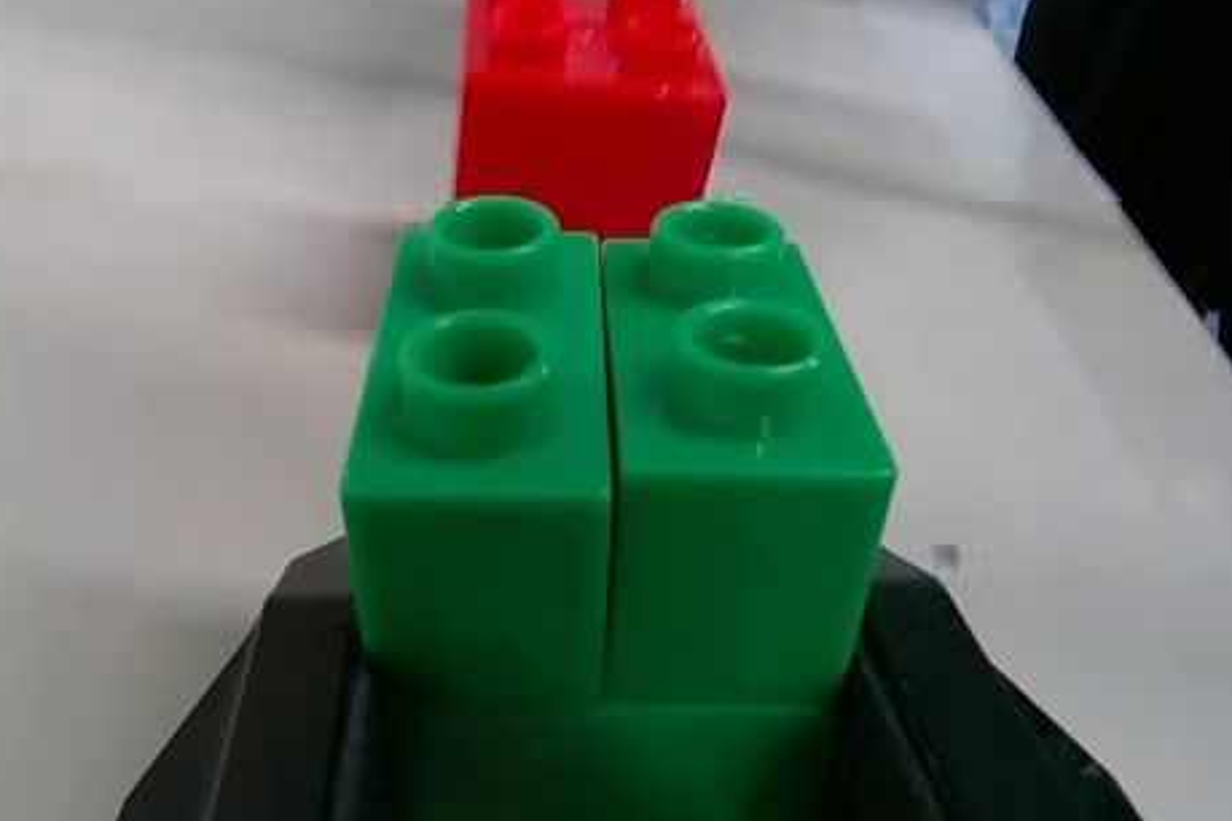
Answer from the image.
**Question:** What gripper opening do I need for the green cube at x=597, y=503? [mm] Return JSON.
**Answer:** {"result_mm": 17}

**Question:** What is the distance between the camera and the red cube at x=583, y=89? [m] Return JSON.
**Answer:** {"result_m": 0.120}

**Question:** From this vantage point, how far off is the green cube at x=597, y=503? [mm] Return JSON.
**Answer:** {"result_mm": 64}

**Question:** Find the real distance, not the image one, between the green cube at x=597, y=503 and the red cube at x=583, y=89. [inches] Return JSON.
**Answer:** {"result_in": 2.9}

